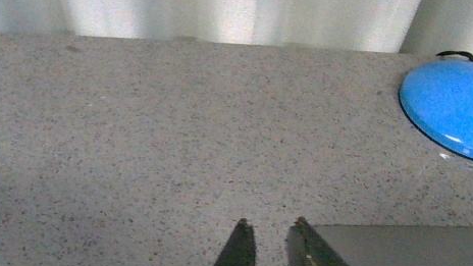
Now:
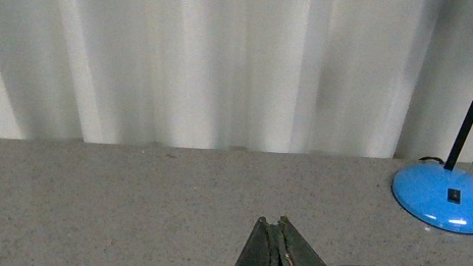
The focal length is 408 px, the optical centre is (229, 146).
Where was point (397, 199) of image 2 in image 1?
[406, 113]
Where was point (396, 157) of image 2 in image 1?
[403, 51]
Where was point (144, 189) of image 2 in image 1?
[21, 99]
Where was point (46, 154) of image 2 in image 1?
out of view
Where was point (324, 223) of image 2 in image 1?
[298, 152]
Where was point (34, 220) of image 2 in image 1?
out of view
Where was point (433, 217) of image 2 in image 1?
[457, 140]
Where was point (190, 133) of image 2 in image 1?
[101, 13]
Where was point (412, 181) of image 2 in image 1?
[430, 87]
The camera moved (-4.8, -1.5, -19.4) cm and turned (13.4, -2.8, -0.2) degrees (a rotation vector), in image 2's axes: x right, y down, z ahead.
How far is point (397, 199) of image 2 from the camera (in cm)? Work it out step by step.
Match in image 1: (406, 113)
Lens distortion: small
Without the rotation = (406, 113) rotated by (-13.4, 2.8, 0.2) degrees = (432, 210)
Shift in x = 432 − 397 = 35 px
Pixels from centre = 432 − 229 = 203 px
Depth = (focal length × move right − pixels from centre × move ahead) ÷ shift = (408 × (-4.8) − 203 × (-19.4)) ÷ 35 = (-1958.4 − (-3938.2)) ÷ 35 = 1979.8 ÷ 35 = 56.6 cm
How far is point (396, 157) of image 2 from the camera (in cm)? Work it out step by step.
Match in image 1: (403, 51)
Lens distortion: small
Without the rotation = (403, 51) rotated by (-13.4, 2.8, 0.2) degrees = (422, 148)
Shift in x = 422 − 396 = 26 px
Pixels from centre = 422 − 229 = 193 px
Depth = (focal length × move right − pixels from centre × move ahead) ÷ shift = (408 × (-4.8) − 193 × (-19.4)) ÷ 26 = (-1958.4 − (-3744.2)) ÷ 26 = 1785.8 ÷ 26 = 68.7 cm
